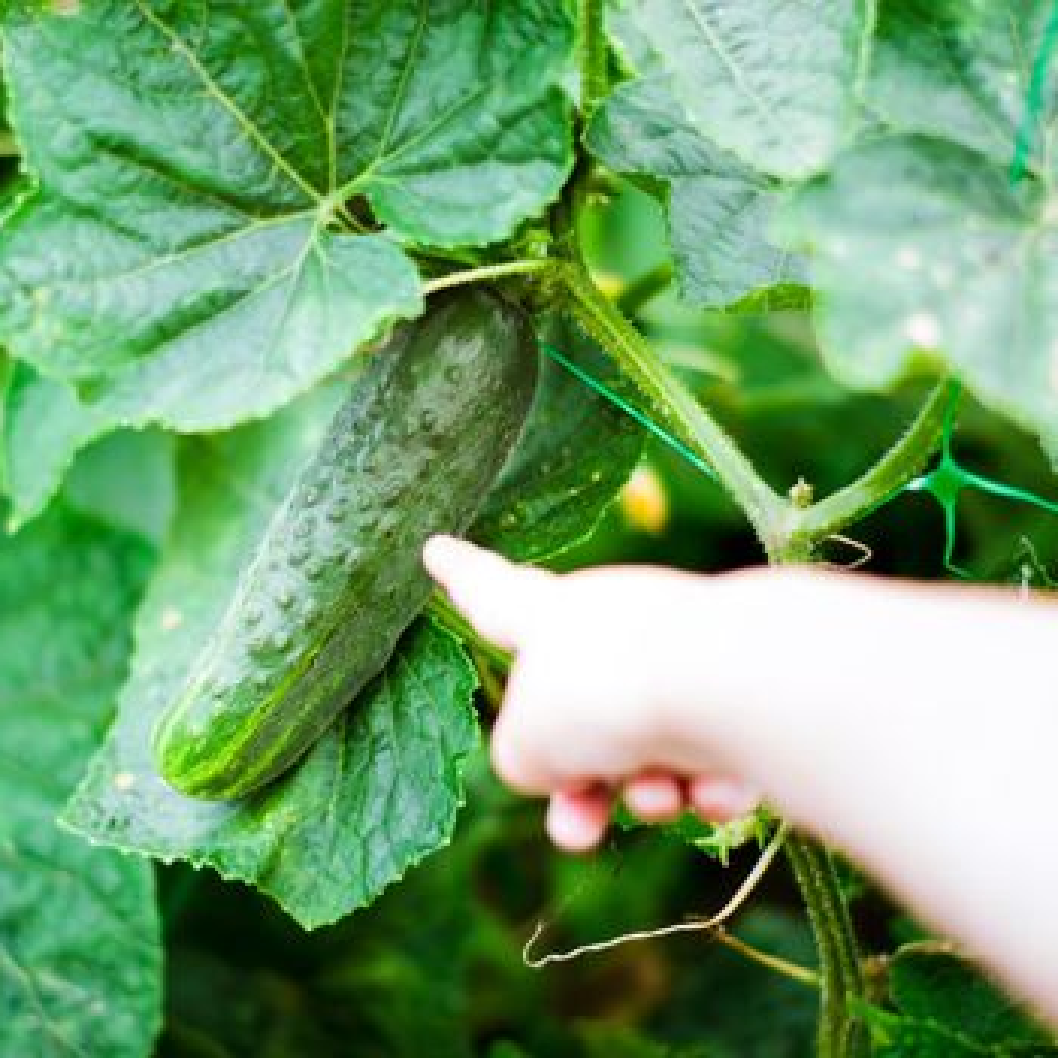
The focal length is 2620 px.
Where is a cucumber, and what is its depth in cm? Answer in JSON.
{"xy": [355, 545], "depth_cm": 53.6}
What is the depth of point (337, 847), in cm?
55.5
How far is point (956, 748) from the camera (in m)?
0.405
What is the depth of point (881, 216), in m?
0.457
